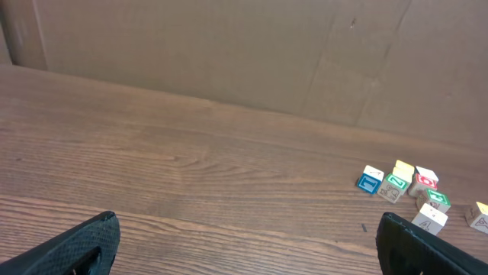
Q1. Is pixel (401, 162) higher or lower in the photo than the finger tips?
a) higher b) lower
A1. a

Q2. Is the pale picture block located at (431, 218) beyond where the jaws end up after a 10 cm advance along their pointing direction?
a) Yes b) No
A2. a

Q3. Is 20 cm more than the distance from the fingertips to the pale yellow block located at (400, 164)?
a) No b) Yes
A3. a

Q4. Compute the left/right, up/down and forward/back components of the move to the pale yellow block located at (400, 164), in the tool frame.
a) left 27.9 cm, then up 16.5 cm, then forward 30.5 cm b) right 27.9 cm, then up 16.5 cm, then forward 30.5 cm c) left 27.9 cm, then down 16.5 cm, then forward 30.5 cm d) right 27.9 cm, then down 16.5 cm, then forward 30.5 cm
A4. d

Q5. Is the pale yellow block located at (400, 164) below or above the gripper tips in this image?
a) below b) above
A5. b

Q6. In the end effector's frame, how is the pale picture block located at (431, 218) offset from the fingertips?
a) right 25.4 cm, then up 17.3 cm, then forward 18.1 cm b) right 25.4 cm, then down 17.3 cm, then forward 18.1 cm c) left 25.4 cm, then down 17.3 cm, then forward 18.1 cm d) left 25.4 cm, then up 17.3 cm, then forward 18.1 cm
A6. b

